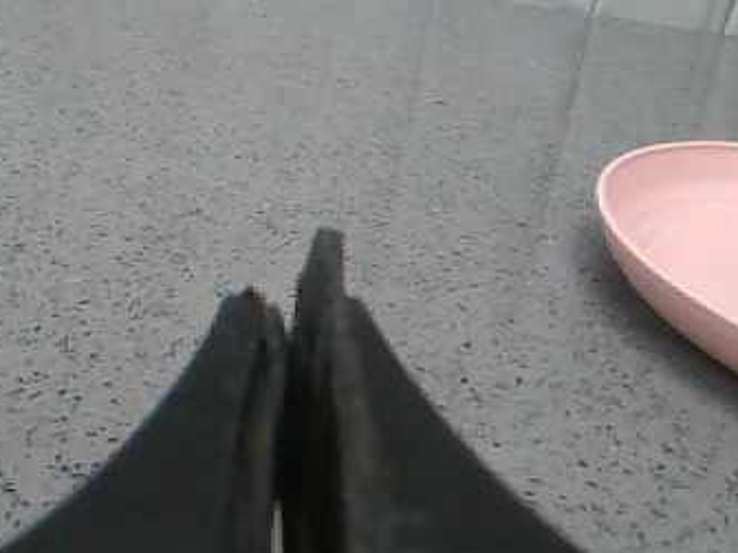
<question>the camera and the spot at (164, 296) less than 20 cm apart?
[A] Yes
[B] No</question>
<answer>[B]</answer>
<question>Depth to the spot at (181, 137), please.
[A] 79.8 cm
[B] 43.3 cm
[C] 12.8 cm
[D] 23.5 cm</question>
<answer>[B]</answer>
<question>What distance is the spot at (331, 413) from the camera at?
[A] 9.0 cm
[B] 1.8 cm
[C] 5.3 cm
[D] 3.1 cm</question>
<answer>[A]</answer>
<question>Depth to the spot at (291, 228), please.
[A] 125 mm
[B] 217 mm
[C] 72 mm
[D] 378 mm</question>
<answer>[D]</answer>
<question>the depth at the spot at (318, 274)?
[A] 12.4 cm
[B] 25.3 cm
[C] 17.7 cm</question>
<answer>[A]</answer>
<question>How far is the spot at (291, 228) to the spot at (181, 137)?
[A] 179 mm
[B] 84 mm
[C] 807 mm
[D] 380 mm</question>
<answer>[B]</answer>
